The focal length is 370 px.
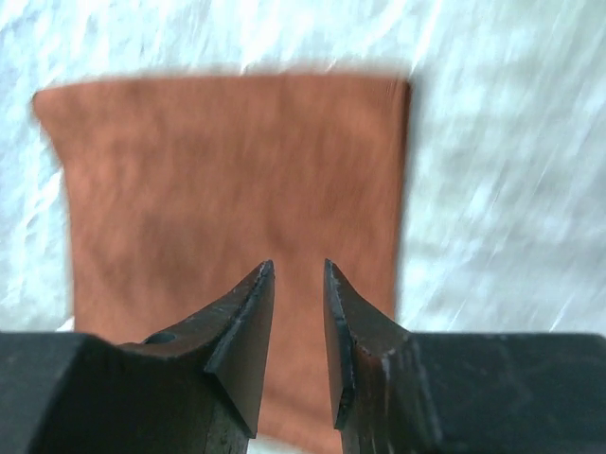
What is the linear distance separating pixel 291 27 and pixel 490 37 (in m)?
0.118

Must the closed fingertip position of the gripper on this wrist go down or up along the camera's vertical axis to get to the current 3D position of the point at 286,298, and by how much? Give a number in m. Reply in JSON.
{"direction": "down", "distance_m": 0.035}

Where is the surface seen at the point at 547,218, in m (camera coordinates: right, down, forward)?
(0.131, -0.004, 0.204)

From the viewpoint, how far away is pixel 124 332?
0.337m

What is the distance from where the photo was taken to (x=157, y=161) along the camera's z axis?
289 millimetres

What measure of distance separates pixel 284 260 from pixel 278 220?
0.094 feet

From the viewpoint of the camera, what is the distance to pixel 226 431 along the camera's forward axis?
75 mm

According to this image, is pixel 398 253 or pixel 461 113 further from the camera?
pixel 398 253

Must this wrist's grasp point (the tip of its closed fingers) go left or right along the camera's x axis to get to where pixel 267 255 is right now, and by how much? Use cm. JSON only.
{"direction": "left", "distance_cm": 2.5}

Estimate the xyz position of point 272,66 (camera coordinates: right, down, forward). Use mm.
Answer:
(-25, -105, 244)

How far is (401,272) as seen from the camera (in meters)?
0.239

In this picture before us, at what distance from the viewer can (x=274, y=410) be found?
297 mm

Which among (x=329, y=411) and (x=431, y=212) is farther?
(x=329, y=411)

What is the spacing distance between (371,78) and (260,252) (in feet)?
0.450

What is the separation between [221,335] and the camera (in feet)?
0.253

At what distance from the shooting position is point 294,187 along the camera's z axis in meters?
0.248

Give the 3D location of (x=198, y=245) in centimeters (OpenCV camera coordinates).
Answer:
(-8.6, 1.5, 28.5)

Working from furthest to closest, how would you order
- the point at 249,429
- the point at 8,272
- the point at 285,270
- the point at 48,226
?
the point at 8,272
the point at 48,226
the point at 285,270
the point at 249,429

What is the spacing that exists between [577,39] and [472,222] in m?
0.105

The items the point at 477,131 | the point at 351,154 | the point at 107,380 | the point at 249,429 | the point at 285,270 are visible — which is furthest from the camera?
the point at 285,270

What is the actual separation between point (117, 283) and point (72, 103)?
15.9 centimetres

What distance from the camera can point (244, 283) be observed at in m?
0.119

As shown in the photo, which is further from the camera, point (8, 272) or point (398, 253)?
point (8, 272)

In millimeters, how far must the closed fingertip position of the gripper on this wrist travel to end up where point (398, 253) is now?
107

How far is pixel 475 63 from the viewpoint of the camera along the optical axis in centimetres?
20.3

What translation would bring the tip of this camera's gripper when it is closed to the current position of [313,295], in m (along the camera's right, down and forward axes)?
(0.008, 0.031, 0.114)

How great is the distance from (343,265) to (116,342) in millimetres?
240
